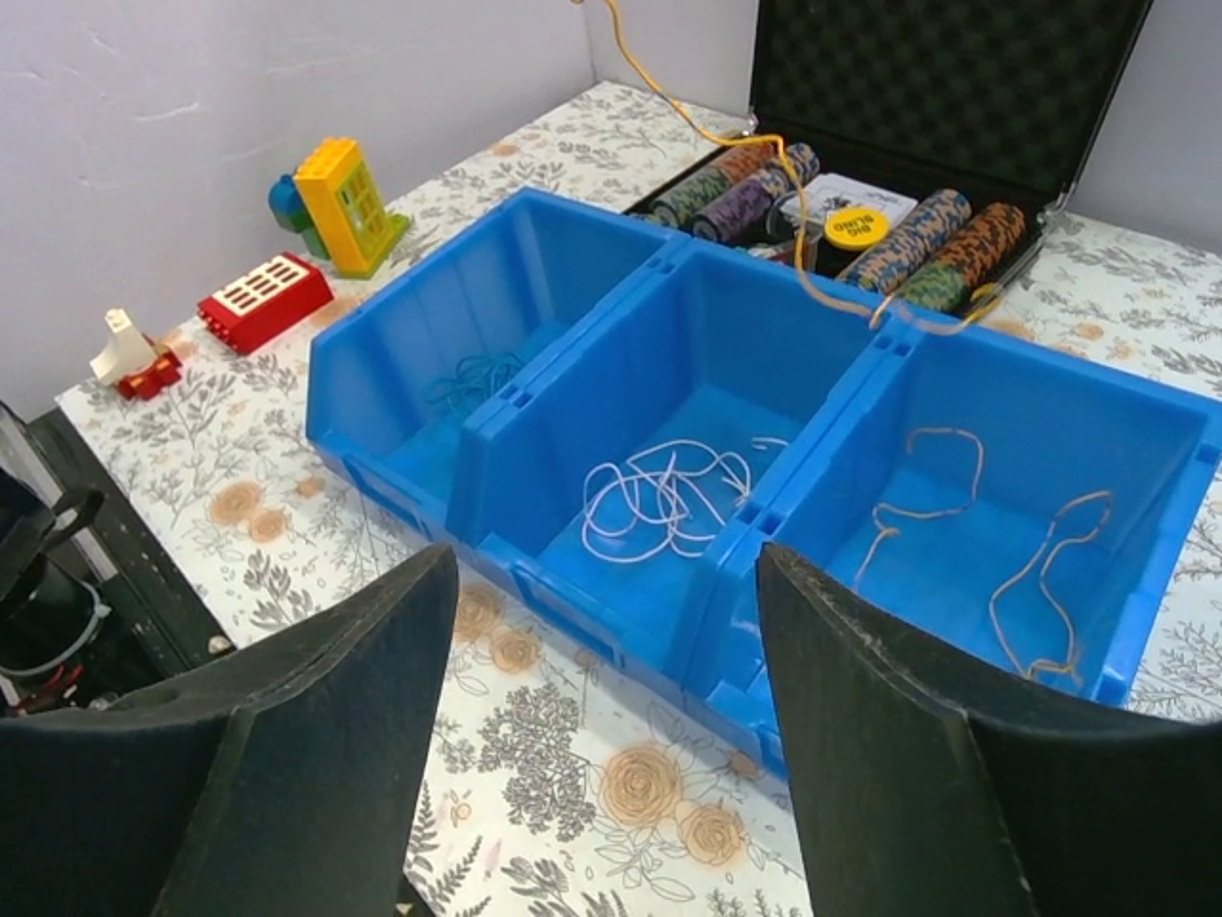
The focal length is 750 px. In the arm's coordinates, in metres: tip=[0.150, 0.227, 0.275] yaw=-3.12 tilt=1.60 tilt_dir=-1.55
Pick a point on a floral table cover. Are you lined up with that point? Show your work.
Floral table cover: at (579, 801)
Where the gripper would land if it went straight down: (691, 887)
Error right in the image ~ -0.053 m
Error up in the image ~ 0.040 m
Image right, in the arm's axes = (cos(yaw), sin(yaw)) = (cos(-3.12), sin(-3.12)) = (-1.000, -0.022)
Image up, in the arm's axes = (-sin(yaw), cos(yaw)) = (0.022, -1.000)
Move = error right * image right + error up * image up = -0.053 * (-1.000, -0.022) + 0.040 * (0.022, -1.000) = (0.054, -0.039) m
New position = tip + move = (0.150, 0.227) + (0.054, -0.039) = (0.204, 0.188) m
Length of the move = sqrt(0.054**2 + (-0.039)**2) = 0.067 m
Lined up (within 0.02 m)? 0.067 >= 0.02, so no
